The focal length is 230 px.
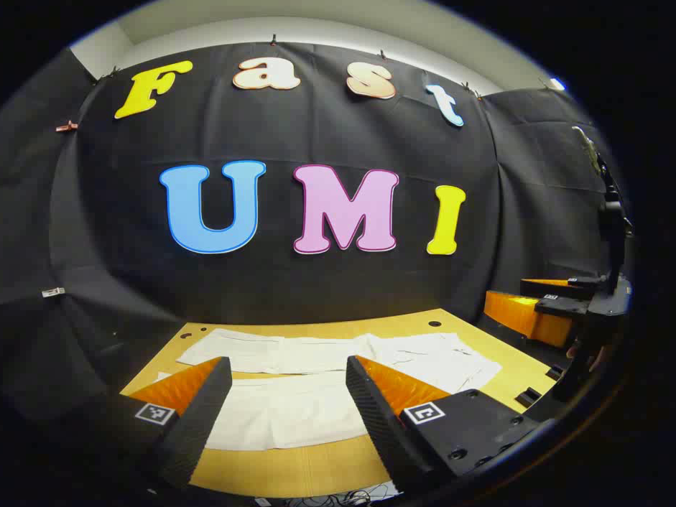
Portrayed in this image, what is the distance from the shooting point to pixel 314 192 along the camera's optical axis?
26.54 inches

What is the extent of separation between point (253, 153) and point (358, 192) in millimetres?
355

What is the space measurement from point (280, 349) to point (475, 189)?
3.359 ft

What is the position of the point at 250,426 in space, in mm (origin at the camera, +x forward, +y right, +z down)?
(306, -147, 389)

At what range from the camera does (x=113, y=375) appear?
0.433m

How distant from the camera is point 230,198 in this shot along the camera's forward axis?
614mm

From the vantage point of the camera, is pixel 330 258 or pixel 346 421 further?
pixel 330 258

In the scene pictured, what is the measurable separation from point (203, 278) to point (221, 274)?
0.222 ft

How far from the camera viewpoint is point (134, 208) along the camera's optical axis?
525 millimetres

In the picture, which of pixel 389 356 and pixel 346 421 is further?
pixel 389 356

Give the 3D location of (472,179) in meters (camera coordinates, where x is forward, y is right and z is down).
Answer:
(0.814, 0.589, -0.348)

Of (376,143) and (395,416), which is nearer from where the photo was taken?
(395,416)

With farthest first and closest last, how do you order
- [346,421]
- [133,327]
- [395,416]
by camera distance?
[133,327] > [346,421] > [395,416]

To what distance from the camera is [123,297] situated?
56.3cm

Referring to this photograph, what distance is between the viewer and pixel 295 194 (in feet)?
2.179

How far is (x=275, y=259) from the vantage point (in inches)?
27.39

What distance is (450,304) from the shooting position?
3.041ft

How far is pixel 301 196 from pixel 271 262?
25.1 centimetres

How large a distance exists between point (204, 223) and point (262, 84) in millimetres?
573

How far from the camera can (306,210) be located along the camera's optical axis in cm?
68.0

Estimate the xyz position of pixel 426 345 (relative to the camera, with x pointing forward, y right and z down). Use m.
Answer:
(0.682, 0.312, 0.339)

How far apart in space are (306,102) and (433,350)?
994 millimetres

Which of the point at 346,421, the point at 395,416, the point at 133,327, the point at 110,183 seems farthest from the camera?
the point at 133,327
